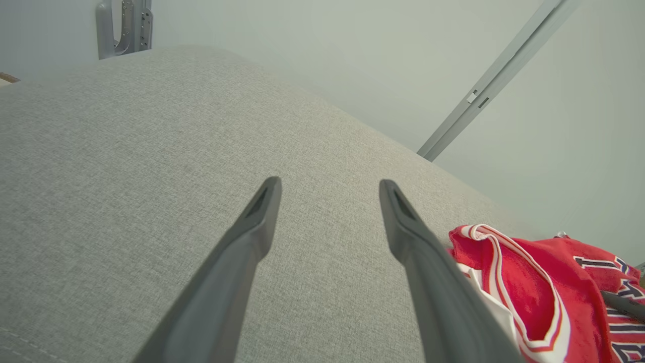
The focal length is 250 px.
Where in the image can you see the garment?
(528, 288)

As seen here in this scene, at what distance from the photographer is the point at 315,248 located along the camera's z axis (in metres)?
0.211

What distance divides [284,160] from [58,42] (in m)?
0.633

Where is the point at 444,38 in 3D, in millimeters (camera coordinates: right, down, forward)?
(300, -337, 592)

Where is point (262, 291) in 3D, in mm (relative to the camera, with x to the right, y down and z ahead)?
(-42, 81, 173)

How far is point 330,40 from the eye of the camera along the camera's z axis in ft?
2.102

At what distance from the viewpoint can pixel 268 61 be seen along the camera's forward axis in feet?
2.280

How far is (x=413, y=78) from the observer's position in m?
0.657

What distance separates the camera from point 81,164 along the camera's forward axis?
174 millimetres

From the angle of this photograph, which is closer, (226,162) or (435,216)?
(226,162)

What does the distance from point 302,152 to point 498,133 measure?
2.155ft

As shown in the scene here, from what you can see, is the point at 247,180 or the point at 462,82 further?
the point at 462,82

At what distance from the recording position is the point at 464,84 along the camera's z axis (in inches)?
25.13

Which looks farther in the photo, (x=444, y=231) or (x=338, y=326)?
(x=444, y=231)

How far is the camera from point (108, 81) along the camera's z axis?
23.9 cm

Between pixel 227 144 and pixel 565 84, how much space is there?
0.802m

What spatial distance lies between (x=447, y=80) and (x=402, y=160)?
15.30 inches

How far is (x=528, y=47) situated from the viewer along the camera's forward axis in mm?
562
